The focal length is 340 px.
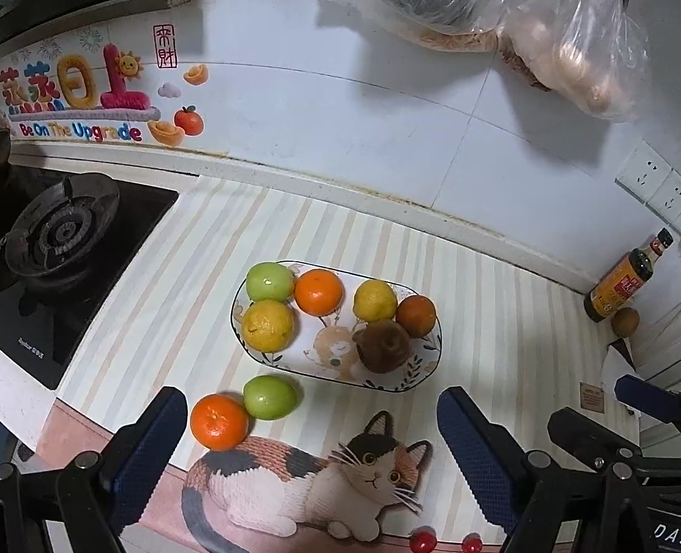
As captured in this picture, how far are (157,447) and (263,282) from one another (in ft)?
1.074

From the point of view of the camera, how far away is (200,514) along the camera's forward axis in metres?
0.280

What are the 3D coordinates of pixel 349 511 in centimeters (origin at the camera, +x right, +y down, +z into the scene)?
(1.6, 26.5, 31.3)

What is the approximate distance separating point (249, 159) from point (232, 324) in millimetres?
314

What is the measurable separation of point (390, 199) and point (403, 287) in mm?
165

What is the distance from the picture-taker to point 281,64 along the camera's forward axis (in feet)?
1.317

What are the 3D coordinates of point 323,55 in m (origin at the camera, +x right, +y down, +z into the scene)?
(-0.016, -0.299, 0.381)

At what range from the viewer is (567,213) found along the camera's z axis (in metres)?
0.472

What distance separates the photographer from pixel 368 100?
426mm

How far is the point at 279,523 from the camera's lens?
292mm

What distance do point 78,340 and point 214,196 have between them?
33.7cm

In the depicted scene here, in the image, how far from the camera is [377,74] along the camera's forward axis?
390 mm

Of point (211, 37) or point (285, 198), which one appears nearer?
point (211, 37)

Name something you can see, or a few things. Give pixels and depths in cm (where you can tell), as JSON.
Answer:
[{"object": "brown fruit", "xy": [383, 346], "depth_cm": 37.6}, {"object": "sauce bottle", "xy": [626, 276]}, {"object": "oval patterned plate", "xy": [417, 379], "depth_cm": 39.4}, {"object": "gas stove", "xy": [56, 235], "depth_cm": 43.3}, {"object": "green apple", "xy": [269, 397], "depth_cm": 33.2}]

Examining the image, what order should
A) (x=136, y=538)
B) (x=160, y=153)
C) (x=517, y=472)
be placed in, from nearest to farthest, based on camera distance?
(x=517, y=472) < (x=136, y=538) < (x=160, y=153)

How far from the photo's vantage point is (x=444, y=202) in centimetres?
53.9

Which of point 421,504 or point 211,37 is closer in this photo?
point 421,504

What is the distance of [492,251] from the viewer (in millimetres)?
573
